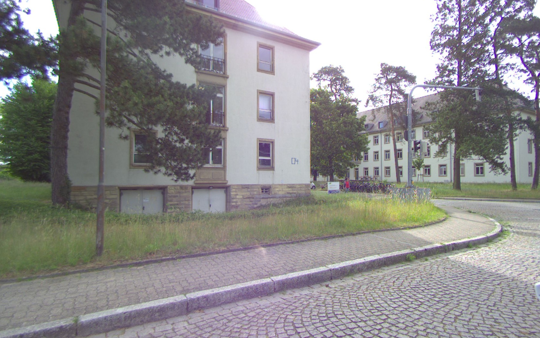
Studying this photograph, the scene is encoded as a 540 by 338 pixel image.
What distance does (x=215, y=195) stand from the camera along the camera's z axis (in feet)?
65.1

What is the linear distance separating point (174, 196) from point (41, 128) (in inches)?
1518

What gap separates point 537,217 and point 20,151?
170 feet

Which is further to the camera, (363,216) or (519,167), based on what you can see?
(519,167)

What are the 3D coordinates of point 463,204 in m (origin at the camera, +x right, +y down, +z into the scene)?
(11.48, 2.02, 17.27)

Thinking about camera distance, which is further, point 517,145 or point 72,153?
point 517,145

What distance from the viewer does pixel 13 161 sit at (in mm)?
39766

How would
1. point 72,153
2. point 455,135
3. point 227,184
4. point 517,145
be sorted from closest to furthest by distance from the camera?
1. point 72,153
2. point 227,184
3. point 455,135
4. point 517,145

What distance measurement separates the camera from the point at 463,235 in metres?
7.48

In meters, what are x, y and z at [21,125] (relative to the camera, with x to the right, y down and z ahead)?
(-33.98, -5.69, 39.28)

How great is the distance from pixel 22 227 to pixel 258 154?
1553 cm

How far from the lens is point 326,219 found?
8.10m

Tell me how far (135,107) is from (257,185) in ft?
46.1

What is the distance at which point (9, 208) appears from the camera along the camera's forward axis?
9.38m

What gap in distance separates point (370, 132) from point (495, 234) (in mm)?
62440

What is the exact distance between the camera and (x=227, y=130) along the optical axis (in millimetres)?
19972

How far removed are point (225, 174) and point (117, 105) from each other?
1253 centimetres

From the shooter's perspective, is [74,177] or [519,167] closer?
[74,177]

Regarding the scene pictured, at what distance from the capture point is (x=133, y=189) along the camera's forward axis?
56.5 ft

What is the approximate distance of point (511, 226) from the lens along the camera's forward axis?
32.3 ft

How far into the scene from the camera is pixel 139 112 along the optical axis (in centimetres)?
842

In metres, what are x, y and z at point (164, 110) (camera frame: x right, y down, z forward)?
(-3.00, -1.59, 8.23)

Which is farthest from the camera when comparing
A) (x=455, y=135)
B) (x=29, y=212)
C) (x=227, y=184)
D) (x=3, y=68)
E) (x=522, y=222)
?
(x=455, y=135)
